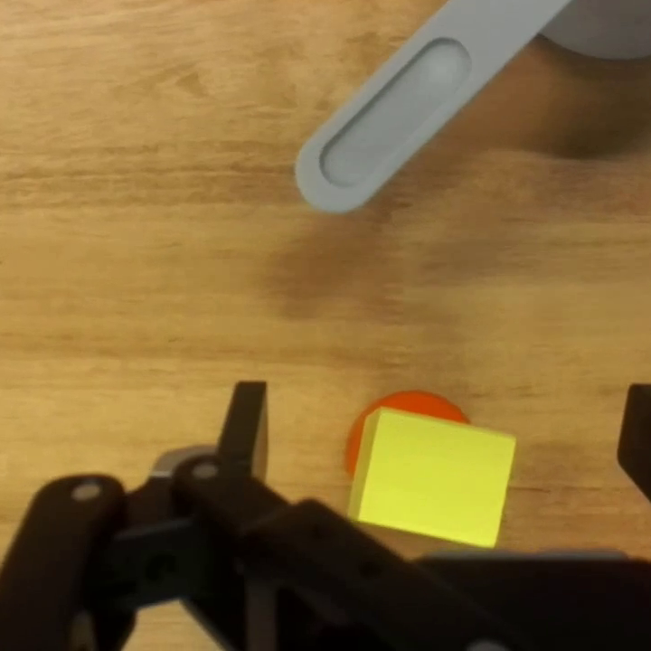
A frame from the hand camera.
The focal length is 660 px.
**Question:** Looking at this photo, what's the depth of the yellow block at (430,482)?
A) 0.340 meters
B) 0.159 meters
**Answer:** B

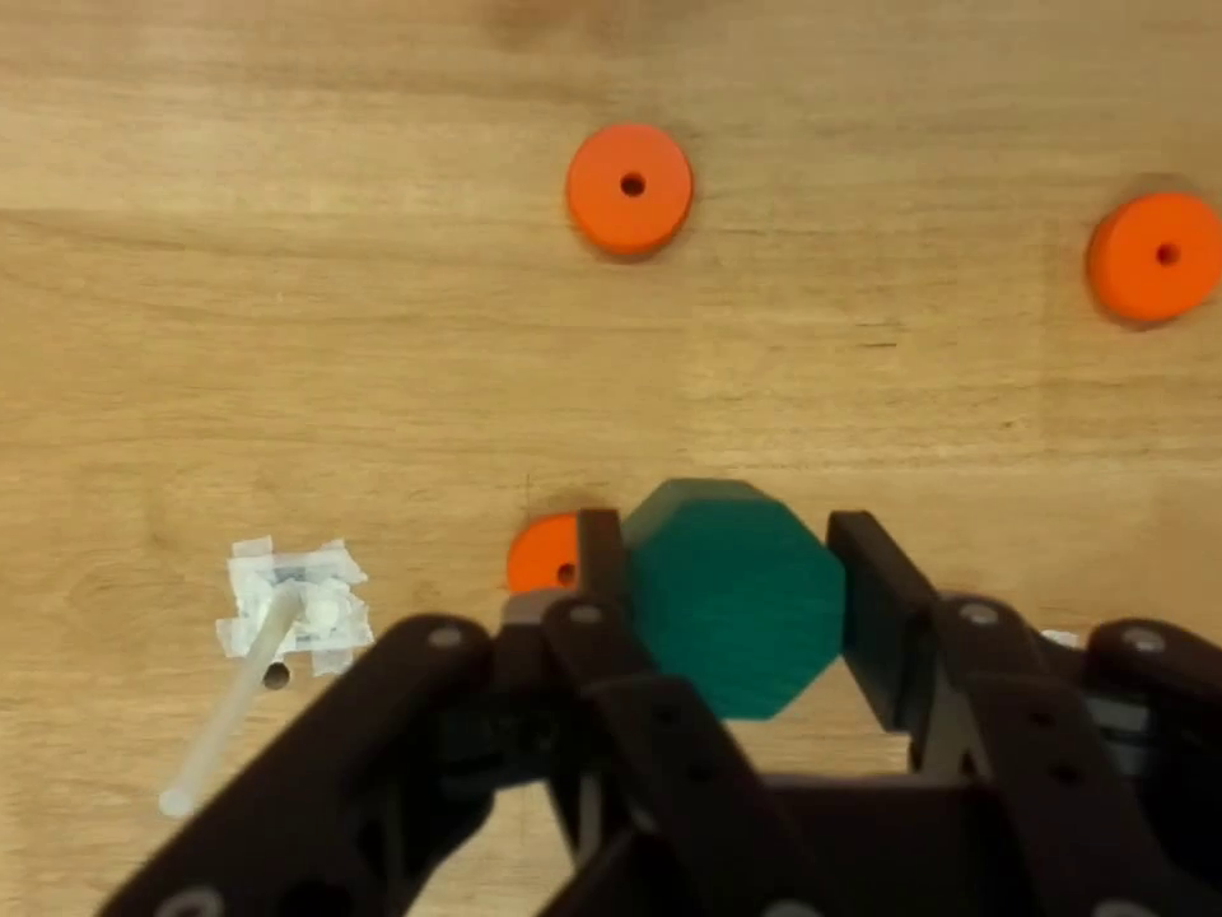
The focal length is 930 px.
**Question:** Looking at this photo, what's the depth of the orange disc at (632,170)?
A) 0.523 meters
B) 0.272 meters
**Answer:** B

